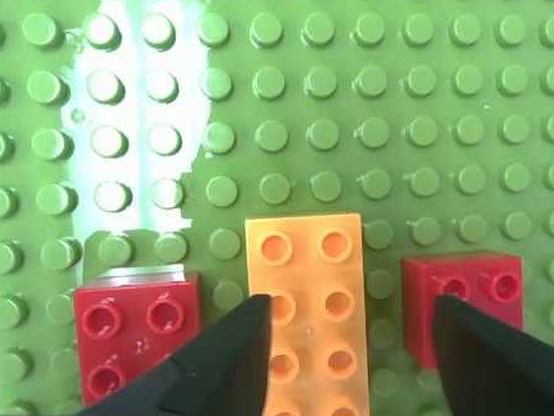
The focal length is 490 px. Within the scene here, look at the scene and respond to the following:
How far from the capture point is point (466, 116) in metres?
0.158

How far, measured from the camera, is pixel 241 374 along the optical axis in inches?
2.94

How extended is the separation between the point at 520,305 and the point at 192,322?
0.323 feet

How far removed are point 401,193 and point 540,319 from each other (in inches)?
2.69

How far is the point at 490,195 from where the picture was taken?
0.531ft

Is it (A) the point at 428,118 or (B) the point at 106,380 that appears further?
(A) the point at 428,118

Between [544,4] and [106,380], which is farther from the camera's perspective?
[544,4]

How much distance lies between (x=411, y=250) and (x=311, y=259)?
0.044m

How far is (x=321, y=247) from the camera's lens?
0.435ft

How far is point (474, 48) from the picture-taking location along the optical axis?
0.526ft

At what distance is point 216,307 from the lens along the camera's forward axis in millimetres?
156

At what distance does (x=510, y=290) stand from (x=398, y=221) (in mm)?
41

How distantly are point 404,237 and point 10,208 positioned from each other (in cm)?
12.1

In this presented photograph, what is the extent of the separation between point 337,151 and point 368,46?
0.114 feet

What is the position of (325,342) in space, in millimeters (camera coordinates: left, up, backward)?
(-13, -37, -135)

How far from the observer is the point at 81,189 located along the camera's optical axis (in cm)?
15.3

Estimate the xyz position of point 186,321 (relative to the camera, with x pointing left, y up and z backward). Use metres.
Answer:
(0.025, -0.032, -0.138)

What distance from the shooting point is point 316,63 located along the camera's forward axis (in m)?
0.157

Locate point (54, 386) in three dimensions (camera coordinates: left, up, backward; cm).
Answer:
(6.8, -5.5, -15.4)

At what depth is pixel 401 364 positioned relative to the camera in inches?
6.33
